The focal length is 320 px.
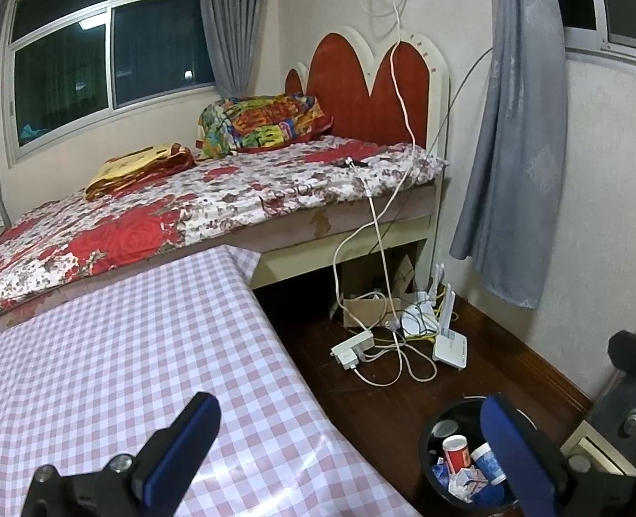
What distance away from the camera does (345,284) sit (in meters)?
1.17

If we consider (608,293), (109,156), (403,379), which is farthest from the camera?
(109,156)

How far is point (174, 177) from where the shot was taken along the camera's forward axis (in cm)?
111.5

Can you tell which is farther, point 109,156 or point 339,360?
point 109,156

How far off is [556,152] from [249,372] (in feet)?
2.29

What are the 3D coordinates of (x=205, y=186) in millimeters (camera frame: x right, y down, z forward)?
(-341, -227, 912)

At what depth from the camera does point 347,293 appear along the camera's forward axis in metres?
1.16

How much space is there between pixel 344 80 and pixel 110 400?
1451 mm

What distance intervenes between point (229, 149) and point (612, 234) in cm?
151.8

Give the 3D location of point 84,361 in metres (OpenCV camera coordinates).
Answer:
(-0.393, 0.149, 0.400)

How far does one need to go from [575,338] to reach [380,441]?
2.023 ft

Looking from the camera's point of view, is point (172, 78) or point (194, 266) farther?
point (172, 78)

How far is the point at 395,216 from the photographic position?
96.3cm

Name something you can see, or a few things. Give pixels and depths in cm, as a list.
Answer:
- table [122, 367]: 38.5 cm
- bed [174, 205]: 73.8 cm

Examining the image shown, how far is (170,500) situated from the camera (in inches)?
2.45

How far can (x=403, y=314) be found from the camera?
1.07m

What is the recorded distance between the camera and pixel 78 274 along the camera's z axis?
23.12 inches

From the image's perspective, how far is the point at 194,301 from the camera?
51.6 cm
